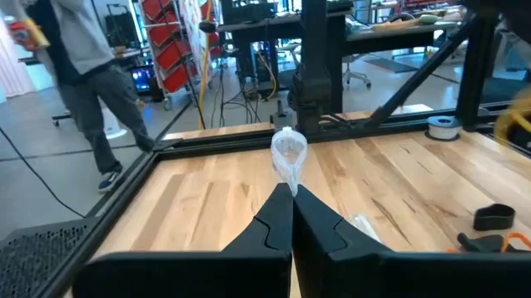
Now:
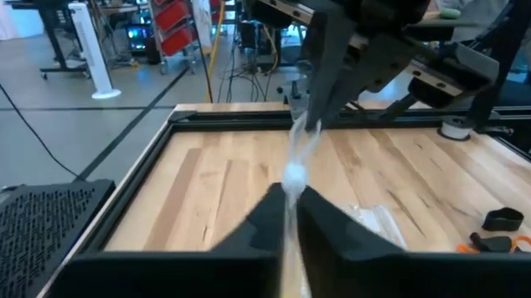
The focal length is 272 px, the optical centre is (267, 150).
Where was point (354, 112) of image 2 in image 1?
[338, 124]
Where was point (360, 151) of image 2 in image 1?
[345, 162]
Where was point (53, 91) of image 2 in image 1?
[64, 136]
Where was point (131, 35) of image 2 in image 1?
[135, 77]
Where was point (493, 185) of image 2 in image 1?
[485, 182]
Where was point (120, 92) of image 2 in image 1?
[126, 131]
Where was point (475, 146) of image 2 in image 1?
[465, 144]
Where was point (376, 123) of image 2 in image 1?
[361, 132]
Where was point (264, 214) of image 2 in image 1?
on the gripper
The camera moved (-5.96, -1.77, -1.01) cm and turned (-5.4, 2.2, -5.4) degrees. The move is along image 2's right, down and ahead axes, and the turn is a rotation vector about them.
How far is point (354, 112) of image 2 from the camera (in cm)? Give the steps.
Match in image 1: (338, 124)
Lens distortion: small
With the camera's turn undone = (338, 124) rotated by (5.4, -2.2, 5.4) degrees = (331, 105)
Shift in x = 331 - 354 = -23 px
Pixels from centre = 331 - 267 = 64 px
Depth = (focal length * move right - pixels from centre * move ahead) / shift = (272 * (-5.96) - 64 * (-1.01)) / (-23) = (-1621.12 - (-64.64)) / (-23) = -1556.48 / (-23) = 67.7 cm
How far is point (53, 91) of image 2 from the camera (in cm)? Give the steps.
Match in image 1: (64, 136)
Lens distortion: small
With the camera's turn undone = (64, 136) rotated by (5.4, -2.2, 5.4) degrees = (48, 89)
Shift in x = 48 - 53 = -5 px, too small to triangulate
Depth by eye ≈ 338.2 cm
